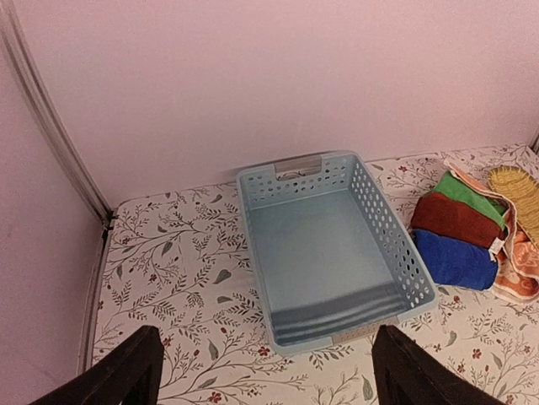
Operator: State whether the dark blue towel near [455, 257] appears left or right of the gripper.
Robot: Right
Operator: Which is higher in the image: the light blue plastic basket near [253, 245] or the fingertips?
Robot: The light blue plastic basket near [253, 245]
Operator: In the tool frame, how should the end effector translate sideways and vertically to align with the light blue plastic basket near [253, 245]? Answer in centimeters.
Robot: 2.0 cm to the left, 13.2 cm down
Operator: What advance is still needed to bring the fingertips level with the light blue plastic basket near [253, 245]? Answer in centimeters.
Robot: 25.4 cm
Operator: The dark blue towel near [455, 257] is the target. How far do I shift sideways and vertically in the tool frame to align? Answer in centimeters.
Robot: 27.2 cm to the right, 14.1 cm down
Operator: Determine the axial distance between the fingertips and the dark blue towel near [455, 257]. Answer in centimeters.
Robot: 21.8 cm
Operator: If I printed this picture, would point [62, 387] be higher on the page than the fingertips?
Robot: No
